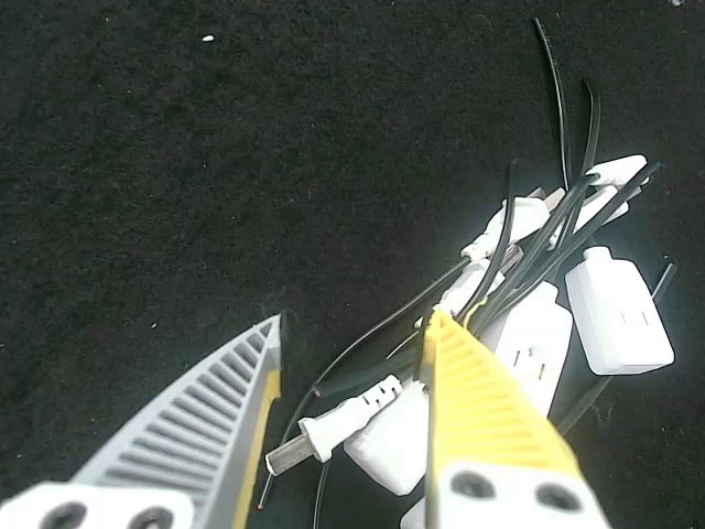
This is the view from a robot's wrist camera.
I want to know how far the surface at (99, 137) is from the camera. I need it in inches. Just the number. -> 7.5
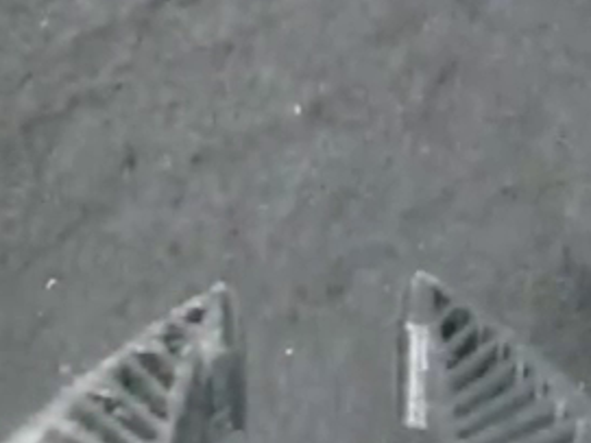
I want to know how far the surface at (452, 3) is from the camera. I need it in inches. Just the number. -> 7.0
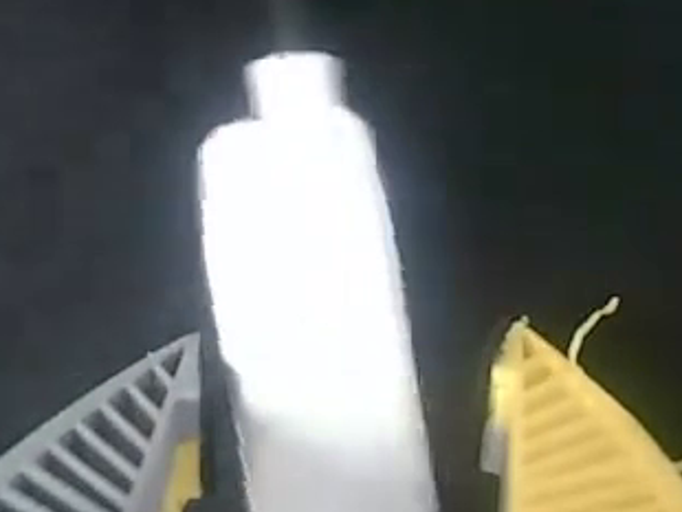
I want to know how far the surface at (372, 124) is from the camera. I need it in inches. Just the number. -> 5.5
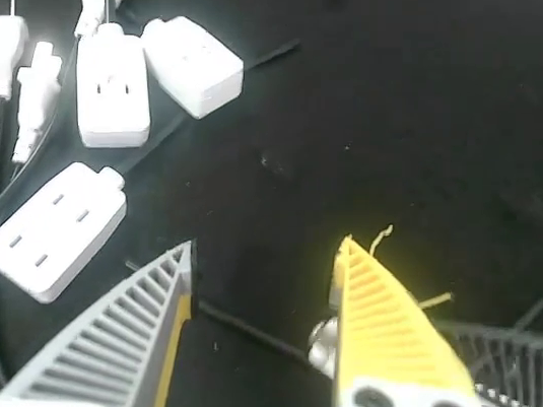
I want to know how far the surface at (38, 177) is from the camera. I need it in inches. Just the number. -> 7.7
